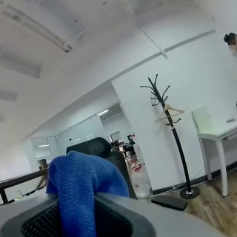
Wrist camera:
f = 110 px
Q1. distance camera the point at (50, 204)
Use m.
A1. 0.054m.

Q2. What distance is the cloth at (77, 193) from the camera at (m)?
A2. It's roughly 0.063m from the lens.

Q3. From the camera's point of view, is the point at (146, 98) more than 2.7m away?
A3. No.

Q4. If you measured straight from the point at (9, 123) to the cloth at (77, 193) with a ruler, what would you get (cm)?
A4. Estimated: 506.2cm.

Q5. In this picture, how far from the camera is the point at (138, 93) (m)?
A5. Its depth is about 1.969m.

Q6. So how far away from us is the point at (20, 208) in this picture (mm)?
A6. I'd estimate 38mm.

